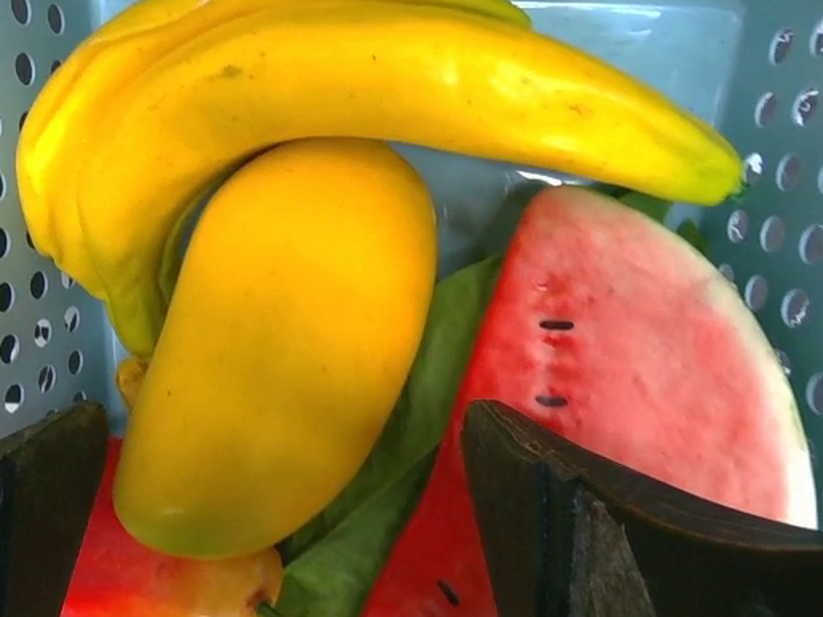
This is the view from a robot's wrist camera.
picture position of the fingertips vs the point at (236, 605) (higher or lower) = higher
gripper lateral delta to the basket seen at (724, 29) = 12.0 cm to the right
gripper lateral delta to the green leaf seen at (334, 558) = 1.2 cm to the right
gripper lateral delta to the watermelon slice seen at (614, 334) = 7.3 cm to the right
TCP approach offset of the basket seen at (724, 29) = 8.9 cm
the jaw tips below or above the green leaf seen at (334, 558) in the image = above
